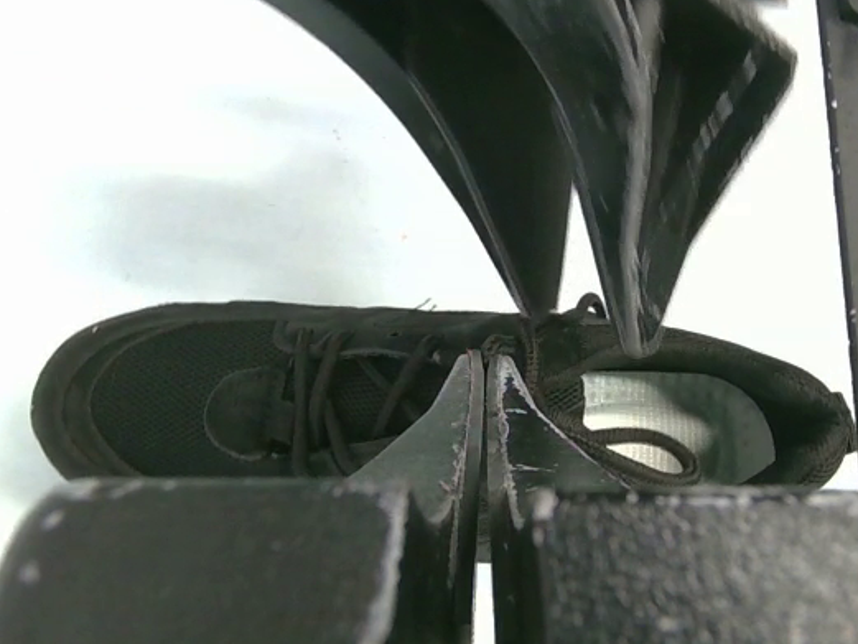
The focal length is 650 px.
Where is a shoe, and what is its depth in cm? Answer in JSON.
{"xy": [185, 389], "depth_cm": 20.5}
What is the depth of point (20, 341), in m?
0.256
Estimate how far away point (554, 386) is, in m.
0.192
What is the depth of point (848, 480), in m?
0.331
